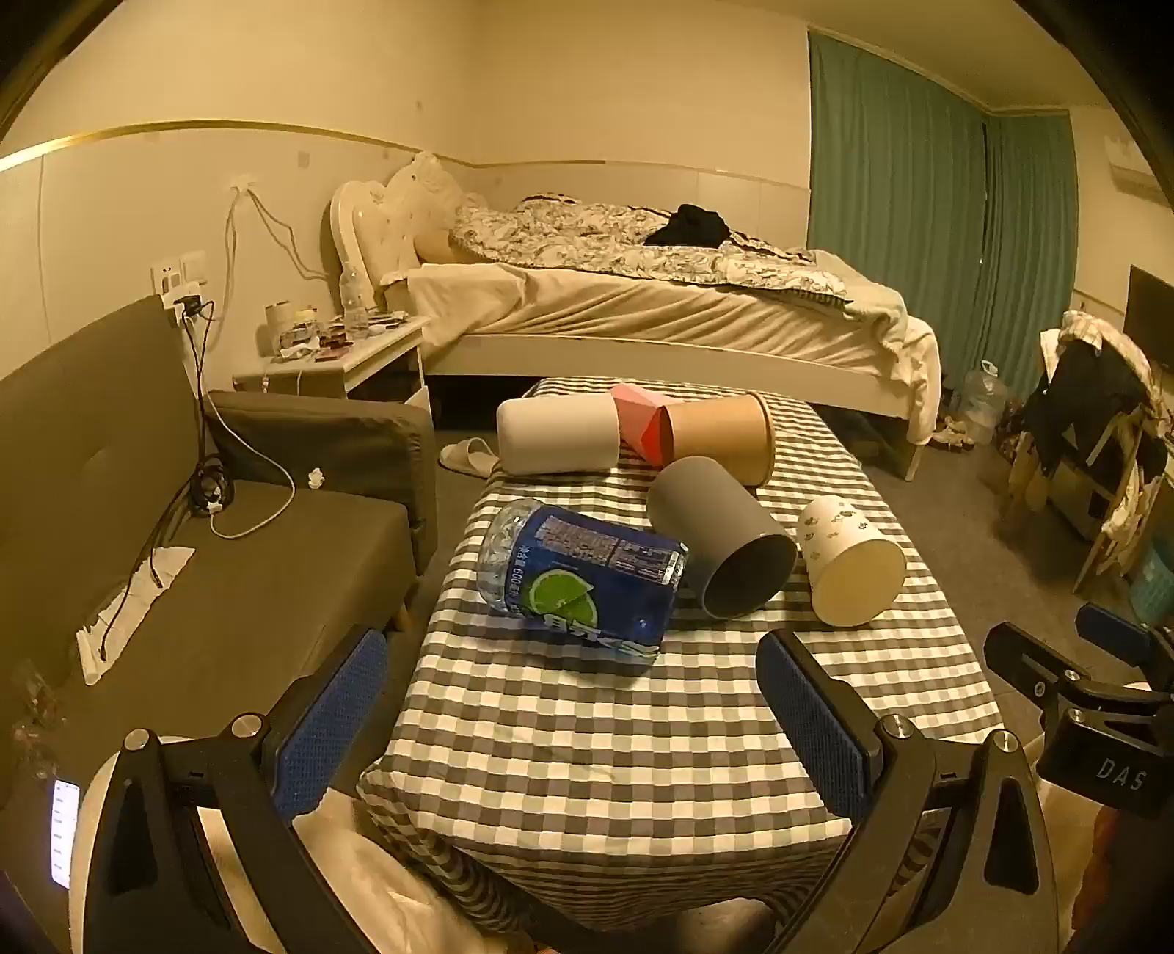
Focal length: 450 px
If a robot misplaced the brown cup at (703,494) onto the slipper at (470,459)'s location, which direction in the image fixes it, left or right?
right
If the aim is to nudge the slipper so it ends up nearer the brown cup, should the gripper contact the slipper on its right or left side from the camera's perspective?
left
If an editor dragged the two together until they overlapped, respecting occlusion by depth, which of the brown cup or the slipper would stay fully visible?
the brown cup
Which fits the blank to make this true, farther from or closer to: 'the slipper is ___ the camera than the bottle at (601,581)'?
farther from
